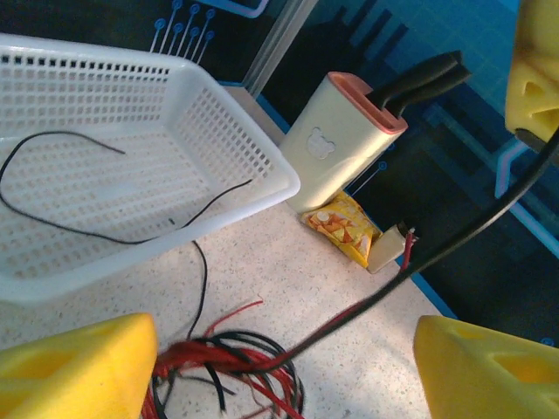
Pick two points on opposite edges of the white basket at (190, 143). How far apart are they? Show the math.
True size: about 31.5 cm
Edge pixels: (7, 169), (293, 169)
Apparent size = 293 - 7 = 286 px
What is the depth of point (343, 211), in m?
0.58
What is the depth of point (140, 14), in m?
0.53
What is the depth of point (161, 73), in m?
0.47
